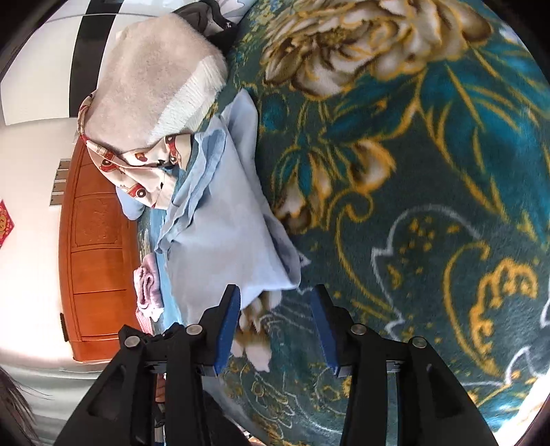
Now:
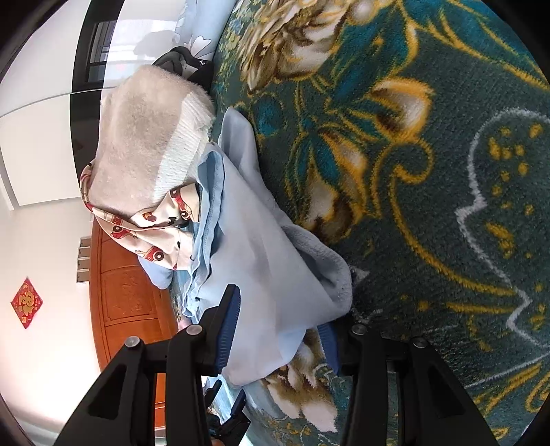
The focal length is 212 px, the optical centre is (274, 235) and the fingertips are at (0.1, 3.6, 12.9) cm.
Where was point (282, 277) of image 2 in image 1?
[253, 247]
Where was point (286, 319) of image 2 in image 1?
[250, 278]
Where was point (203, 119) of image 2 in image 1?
[214, 83]
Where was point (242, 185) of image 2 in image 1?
[237, 165]
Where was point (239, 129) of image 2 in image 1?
[246, 113]
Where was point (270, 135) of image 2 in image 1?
[271, 131]
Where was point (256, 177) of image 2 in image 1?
[250, 162]
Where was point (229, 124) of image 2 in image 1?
[238, 105]
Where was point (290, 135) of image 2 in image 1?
[286, 141]
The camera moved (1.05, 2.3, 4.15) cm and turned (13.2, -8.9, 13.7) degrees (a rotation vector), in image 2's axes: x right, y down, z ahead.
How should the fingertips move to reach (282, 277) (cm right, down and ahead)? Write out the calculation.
Same point in image 1: (253, 247)
Lens distortion: small
With the camera's turn undone = (253, 247) rotated by (-13.2, 8.9, -13.7) degrees = (295, 298)
Disparity in y = 298 − 277 = 21 px
Pixels from centre = 298 − 235 = 63 px
Depth = (focal length × move down − pixels from centre × move ahead) / disparity = (212 × 2.3 − 63 × 4.15) / 21 = (487.6 − 261.45) / 21 = 226.15 / 21 = 10.8 cm
Right of the camera = (x − centre x) × depth / focal length = (282 − 274) × 10.8 / 212 = 0.4 cm
Down from the camera = (y − centre y) × depth / focal length = (277 − 235) × 10.8 / 212 = 2.1 cm
Offset = (right, down, depth) − fingertips = (0.4, 2.1, 10.8) − (0.1, 3.6, 12.9) = (0.3, -1.5, -2.1) cm
Between the fingers? no
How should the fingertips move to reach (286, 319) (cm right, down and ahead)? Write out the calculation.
Same point in image 1: (250, 278)
Lens distortion: too large to triangulate
Depth ≈ 11.1 cm
Right of the camera ≈ 0.7 cm
Down from the camera ≈ 4.7 cm
Offset = (right, down, depth) − fingertips = (0.7, 4.7, 11.1) − (0.1, 3.6, 12.9) = (0.6, 1.1, -1.8) cm
Between the fingers? yes
